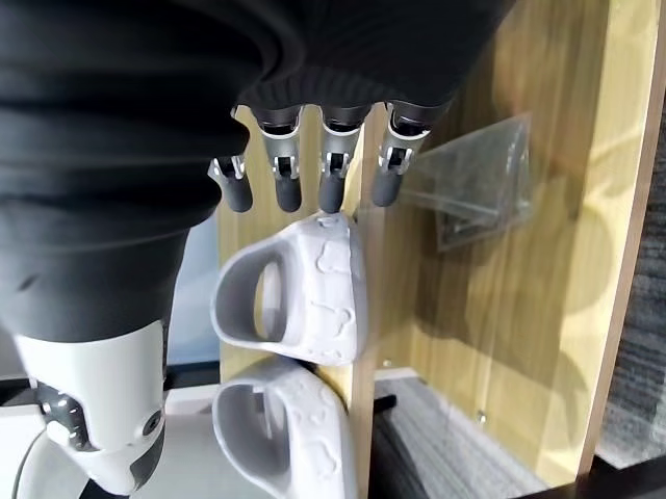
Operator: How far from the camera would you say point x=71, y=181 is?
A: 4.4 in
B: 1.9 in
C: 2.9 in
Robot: B: 1.9 in
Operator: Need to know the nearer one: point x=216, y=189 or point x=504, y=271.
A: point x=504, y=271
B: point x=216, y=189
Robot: B: point x=216, y=189
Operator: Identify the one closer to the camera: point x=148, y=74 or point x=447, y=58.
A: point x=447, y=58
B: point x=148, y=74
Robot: B: point x=148, y=74
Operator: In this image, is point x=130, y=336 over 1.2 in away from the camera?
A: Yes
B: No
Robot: A: Yes
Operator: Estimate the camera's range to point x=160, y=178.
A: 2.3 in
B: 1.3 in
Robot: A: 2.3 in
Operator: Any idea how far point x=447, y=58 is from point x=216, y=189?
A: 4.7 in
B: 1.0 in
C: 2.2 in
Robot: C: 2.2 in
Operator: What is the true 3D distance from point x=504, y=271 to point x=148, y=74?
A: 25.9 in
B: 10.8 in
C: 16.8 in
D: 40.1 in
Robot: C: 16.8 in
